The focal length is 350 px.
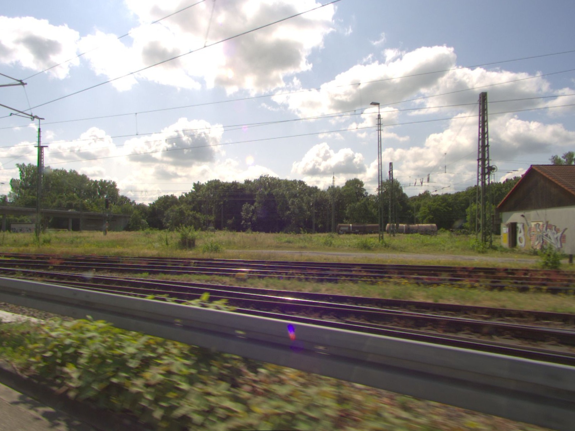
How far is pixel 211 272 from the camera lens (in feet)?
43.3

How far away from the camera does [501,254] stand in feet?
86.8

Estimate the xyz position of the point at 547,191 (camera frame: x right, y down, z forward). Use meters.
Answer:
(18.83, -1.68, 26.90)

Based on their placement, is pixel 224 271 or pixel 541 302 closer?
pixel 541 302

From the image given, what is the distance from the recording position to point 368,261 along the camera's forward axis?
740 inches

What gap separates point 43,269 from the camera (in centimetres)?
1281

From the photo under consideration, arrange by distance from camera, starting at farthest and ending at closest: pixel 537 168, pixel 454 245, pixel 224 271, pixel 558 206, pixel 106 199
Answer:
pixel 106 199 → pixel 454 245 → pixel 537 168 → pixel 558 206 → pixel 224 271

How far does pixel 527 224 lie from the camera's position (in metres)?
29.2

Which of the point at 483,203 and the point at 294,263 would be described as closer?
the point at 294,263

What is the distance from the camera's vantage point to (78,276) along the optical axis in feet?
38.2

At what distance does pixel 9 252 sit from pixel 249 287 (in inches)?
789

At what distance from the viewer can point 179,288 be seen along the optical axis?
31.9 feet

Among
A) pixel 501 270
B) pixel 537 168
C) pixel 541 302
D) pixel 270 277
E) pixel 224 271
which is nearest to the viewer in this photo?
pixel 541 302

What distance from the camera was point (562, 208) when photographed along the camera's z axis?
83.5 ft

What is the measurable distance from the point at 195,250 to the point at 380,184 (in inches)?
680

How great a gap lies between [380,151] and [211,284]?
25.6 meters

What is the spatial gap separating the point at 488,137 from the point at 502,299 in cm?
2384

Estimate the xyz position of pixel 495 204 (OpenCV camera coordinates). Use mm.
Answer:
(16452, -859, 29188)

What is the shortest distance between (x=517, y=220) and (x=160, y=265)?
94.9ft

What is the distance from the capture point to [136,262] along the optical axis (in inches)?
684

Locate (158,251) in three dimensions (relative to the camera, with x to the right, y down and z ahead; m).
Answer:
(-8.07, 2.18, 21.54)

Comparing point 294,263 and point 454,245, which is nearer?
point 294,263

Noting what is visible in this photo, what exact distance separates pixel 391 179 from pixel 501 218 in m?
30.6
